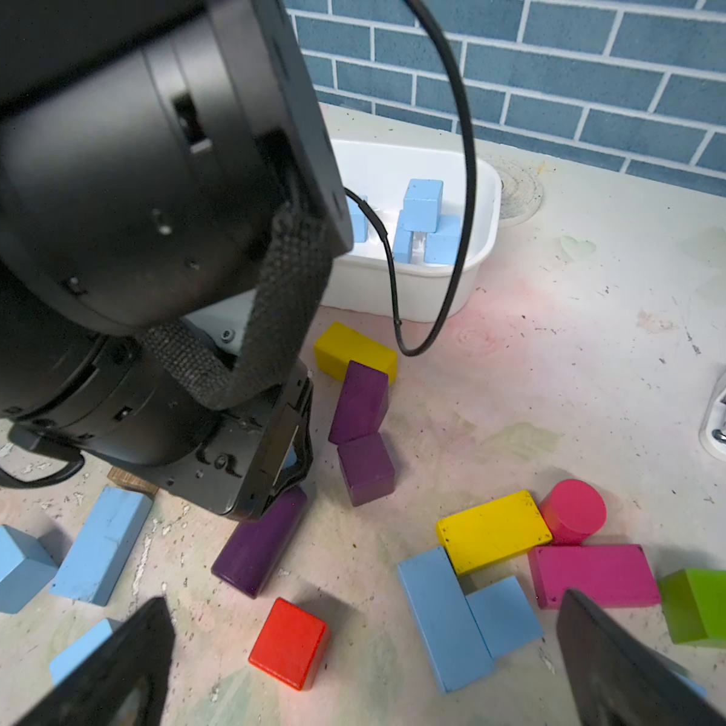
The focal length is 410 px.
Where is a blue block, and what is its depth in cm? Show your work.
Position in the image: (92, 565)
Edges: (78, 535), (127, 558)
Size in the image = √((127 - 78)² + (558 - 535)²) = 54 px
Actual size ≈ 3.3 cm
Distance from the camera = focal length · actual size / size in the image = 410 · 3.3 / 54 = 25.1 cm
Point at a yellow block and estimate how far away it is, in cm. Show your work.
Position in the image: (484, 535)
Edges: (446, 549), (541, 515)
Size in the image = √((541 - 446)² + (549 - 515)²) = 101 px
Actual size ≈ 6.0 cm
Distance from the camera = focal length · actual size / size in the image = 410 · 6.0 / 101 = 24.4 cm
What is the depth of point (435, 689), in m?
0.211
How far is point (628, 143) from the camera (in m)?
0.473
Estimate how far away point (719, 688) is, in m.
0.206
